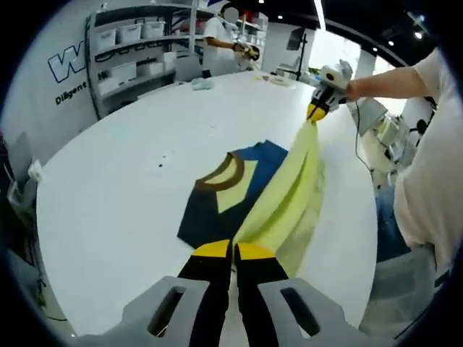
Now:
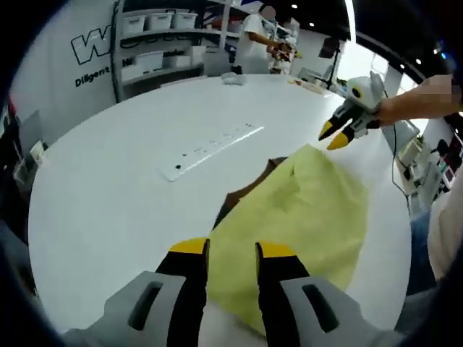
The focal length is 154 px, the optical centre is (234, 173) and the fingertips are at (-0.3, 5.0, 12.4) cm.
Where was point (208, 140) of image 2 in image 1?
[186, 142]
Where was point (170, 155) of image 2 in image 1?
[154, 157]
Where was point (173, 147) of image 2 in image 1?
[156, 151]
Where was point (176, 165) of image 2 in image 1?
[160, 164]
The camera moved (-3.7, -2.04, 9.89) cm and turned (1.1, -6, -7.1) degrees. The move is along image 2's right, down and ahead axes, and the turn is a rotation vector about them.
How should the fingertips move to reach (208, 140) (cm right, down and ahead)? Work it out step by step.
Same point in image 1: (186, 142)
Lens distortion: small
Corrected for the turn = (186, 142) rotated by (-1.1, 6, 7.1) degrees = (207, 141)
Parallax in x = 207 - 208 = -1 px, too small to triangulate
Depth by eye ~ 33.3 cm
Right of the camera = (x - centre x) * depth / focal length = (208 - 234) * 33.3 / 154 = -5.6 cm
Down from the camera = (y - centre y) * depth / focal length = (140 - 173) * 33.3 / 154 = -7.1 cm
From the fingertips = (right, down, depth) - fingertips = (-5.6, -7.1, 33.3) - (-0.3, 5.0, 12.4) = (-5.3, -12.1, 20.9) cm
Between the fingers? no
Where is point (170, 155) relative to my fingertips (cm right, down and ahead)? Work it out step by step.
Same point in image 1: (154, 157)
Lens distortion: small
Corrected for the turn = (154, 157) rotated by (-1.1, 6, 7.1) degrees = (176, 152)
Parallax in x = 176 - 170 = 6 px, too small to triangulate
Depth by eye ~ 28.9 cm
Right of the camera ~ -12.9 cm
Down from the camera ~ -3.6 cm
From the fingertips = (right, down, depth) - fingertips = (-12.9, -3.6, 28.9) - (-0.3, 5.0, 12.4) = (-12.6, -8.6, 16.5) cm
Between the fingers? no
